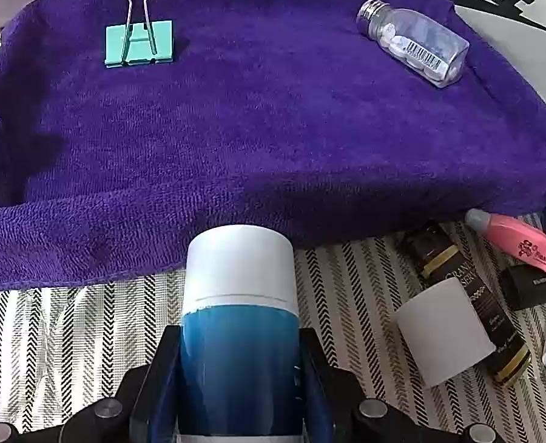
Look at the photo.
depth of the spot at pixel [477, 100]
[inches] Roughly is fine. The distance from the camera to the spot at pixel [477, 100] is 9 in.
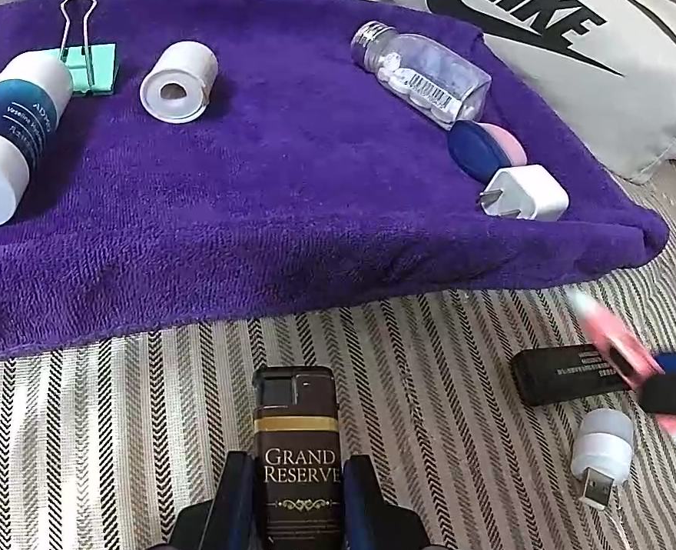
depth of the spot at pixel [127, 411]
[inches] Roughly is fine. The distance from the camera to the spot at pixel [127, 411] is 5 in.
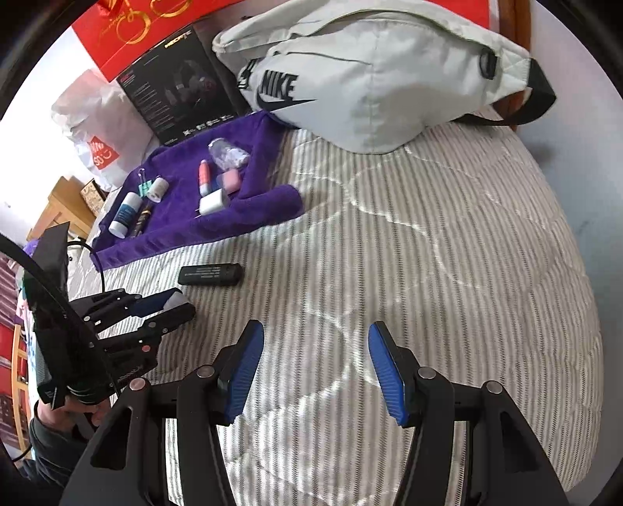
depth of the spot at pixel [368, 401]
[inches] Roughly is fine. The distance from the camera to the spot at pixel [368, 401] is 6 in.
